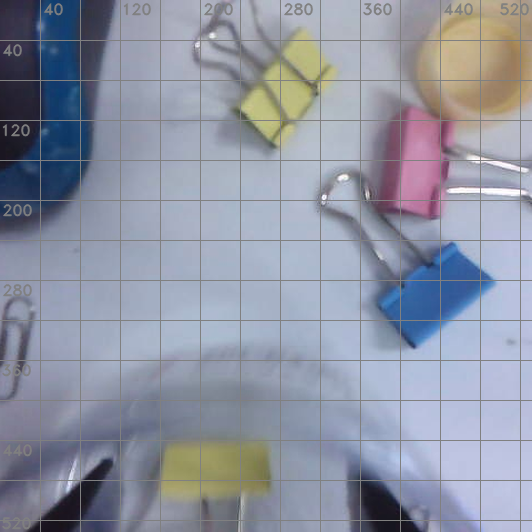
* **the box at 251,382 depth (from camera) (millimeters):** 135
